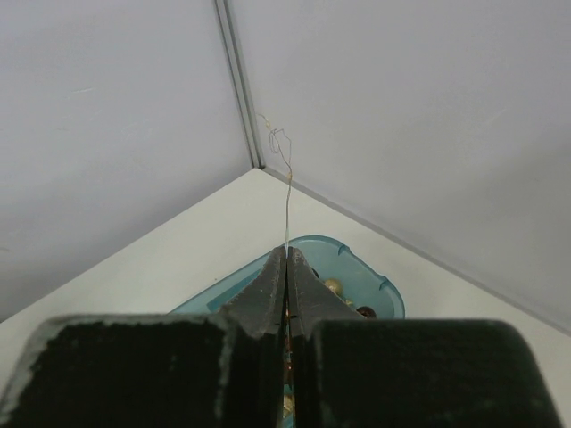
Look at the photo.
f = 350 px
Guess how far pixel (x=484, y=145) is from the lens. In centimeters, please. Close to 48.7 centimeters.
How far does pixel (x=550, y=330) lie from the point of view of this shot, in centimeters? Estimated at 53.3 centimeters.
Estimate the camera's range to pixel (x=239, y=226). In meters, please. That's 0.806 meters.
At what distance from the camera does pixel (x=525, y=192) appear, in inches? It's 18.8 inches away.
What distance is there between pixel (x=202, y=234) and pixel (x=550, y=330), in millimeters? ~675 millimeters
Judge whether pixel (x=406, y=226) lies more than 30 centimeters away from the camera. Yes.
